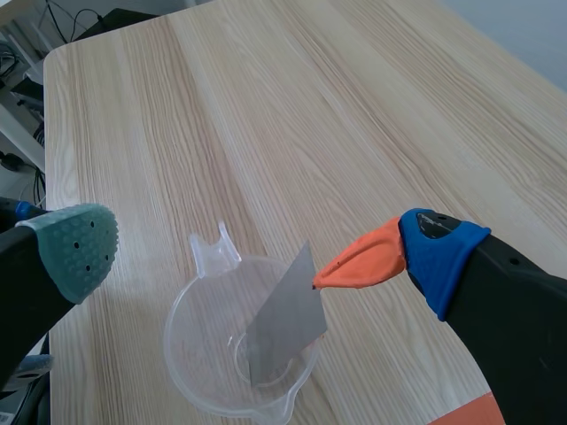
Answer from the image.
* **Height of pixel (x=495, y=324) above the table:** 8.4 in
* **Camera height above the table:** 11.7 in
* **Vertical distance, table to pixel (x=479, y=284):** 8.4 in
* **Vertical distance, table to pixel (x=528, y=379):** 8.4 in
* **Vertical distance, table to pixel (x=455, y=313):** 7.8 in
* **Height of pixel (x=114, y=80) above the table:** 0.0 in
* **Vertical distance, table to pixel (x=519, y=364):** 8.4 in
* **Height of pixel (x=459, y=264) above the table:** 8.3 in
